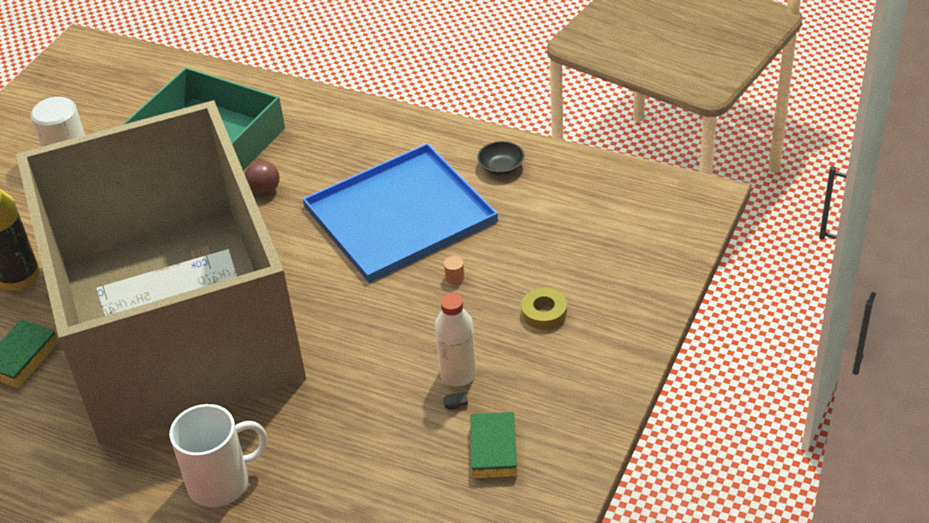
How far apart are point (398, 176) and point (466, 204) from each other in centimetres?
13.5

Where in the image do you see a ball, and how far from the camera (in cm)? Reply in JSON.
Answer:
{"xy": [262, 177], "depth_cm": 230.6}

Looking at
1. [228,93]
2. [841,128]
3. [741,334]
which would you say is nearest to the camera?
[228,93]

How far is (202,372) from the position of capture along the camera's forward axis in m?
1.970

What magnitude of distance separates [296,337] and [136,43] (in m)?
0.934

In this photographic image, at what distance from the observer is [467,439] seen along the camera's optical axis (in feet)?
6.425

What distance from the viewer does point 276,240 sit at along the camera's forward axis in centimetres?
226.7

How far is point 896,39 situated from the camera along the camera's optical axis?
2355 mm

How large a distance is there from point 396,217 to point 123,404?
0.553m

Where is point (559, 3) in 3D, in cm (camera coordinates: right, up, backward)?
(27.0, 73.0, -405.4)

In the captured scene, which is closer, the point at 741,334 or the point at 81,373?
the point at 81,373

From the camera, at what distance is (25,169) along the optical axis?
6.834 feet

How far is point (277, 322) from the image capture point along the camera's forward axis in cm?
195.9

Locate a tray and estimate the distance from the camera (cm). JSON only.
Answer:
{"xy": [399, 211], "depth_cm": 229.3}

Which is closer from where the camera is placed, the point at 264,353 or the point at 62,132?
the point at 264,353

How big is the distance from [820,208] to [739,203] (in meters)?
1.195

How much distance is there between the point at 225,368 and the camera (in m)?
1.981

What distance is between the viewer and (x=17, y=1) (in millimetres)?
4230

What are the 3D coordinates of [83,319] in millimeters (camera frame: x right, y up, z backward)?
(-574, -87, -2163)
